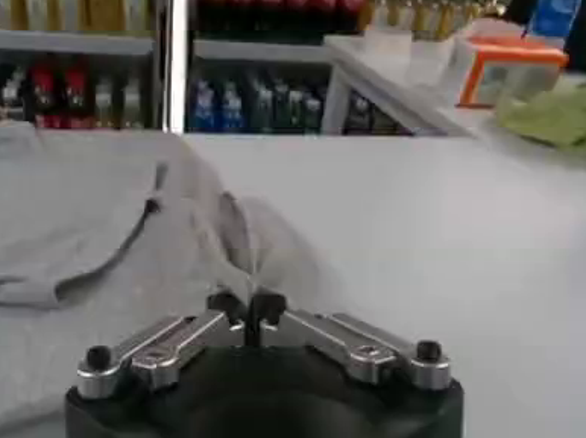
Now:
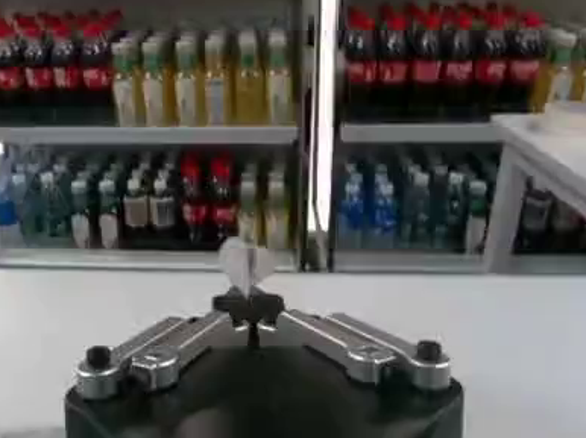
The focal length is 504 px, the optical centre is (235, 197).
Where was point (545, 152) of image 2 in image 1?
[365, 64]
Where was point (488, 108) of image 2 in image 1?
[322, 31]
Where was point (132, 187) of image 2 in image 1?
out of view
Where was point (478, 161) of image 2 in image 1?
[314, 85]
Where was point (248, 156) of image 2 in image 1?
[102, 71]
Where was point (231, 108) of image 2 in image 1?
[85, 15]
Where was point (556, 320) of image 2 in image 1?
[362, 161]
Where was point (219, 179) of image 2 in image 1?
[73, 90]
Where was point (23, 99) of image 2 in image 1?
out of view
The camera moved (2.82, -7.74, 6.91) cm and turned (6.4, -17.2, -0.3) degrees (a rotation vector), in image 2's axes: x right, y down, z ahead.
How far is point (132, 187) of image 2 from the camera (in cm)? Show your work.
Match in image 1: out of view, so can't triangulate
Depth by eye ≈ 126.6 cm
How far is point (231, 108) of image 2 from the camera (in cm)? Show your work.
Match in image 1: (85, 15)
Lens distortion: small
Corrected for the turn = (85, 15) rotated by (-6.4, 17.2, 0.3) degrees = (244, 82)
Shift in y = 82 - 108 = -26 px
Pixels from centre = 82 - 197 = -115 px
Depth = (focal length · move down - pixels from centre · move ahead) / shift = (504 · (-7.74) - (-115) · 6.91) / (-26) = (-3900.96 - (-794.65)) / (-26) = -3106.31 / (-26) = 119.5 cm
